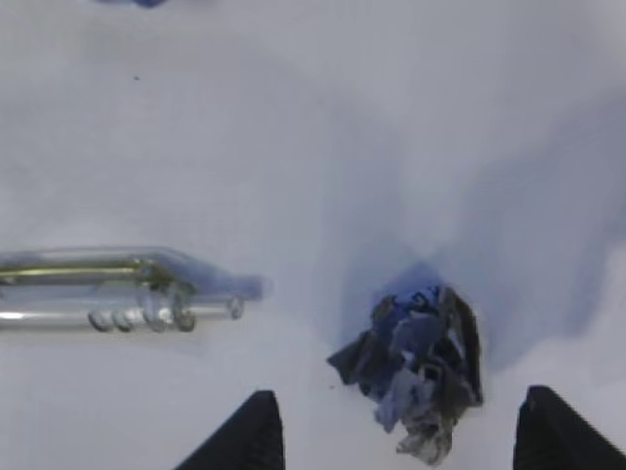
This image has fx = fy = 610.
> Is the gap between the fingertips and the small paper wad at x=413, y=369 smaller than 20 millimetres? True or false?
true
